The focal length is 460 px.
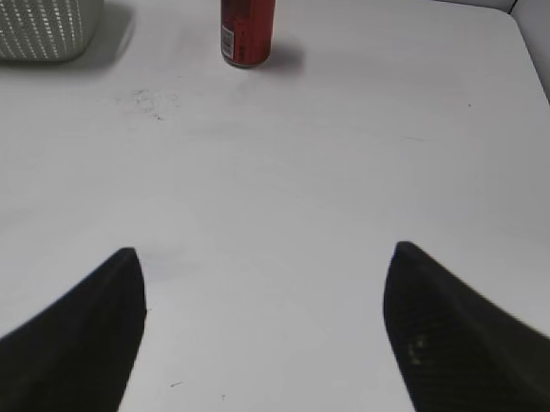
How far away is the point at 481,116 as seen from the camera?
0.464 m

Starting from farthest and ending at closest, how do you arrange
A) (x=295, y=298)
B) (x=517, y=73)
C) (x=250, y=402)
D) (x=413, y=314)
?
(x=517, y=73)
(x=295, y=298)
(x=250, y=402)
(x=413, y=314)

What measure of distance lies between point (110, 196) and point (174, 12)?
273mm

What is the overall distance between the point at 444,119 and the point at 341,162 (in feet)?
0.412

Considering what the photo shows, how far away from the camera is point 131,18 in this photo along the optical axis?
1.714ft

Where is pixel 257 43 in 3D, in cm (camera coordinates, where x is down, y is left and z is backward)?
(-16.5, 1.7, -46.7)

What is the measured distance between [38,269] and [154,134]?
15.0 cm

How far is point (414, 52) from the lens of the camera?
523mm

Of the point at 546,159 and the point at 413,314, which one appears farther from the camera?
the point at 546,159

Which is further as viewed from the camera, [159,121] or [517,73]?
[517,73]

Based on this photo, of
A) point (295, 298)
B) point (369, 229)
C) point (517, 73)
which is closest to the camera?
point (295, 298)

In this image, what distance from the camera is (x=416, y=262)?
108 millimetres

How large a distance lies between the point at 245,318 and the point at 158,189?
0.132 metres

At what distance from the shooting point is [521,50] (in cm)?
53.9

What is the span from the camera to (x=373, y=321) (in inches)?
12.80

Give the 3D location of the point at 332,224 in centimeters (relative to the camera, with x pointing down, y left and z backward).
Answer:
(1.5, -4.6, -37.2)

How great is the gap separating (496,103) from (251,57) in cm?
25.6

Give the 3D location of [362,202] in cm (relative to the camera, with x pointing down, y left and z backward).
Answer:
(-0.3, -7.2, -38.7)

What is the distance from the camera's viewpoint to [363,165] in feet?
1.353

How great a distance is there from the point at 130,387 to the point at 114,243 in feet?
0.346

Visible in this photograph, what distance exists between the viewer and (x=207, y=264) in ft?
1.121

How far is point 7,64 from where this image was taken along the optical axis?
18.09 inches

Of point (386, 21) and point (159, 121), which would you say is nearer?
point (159, 121)
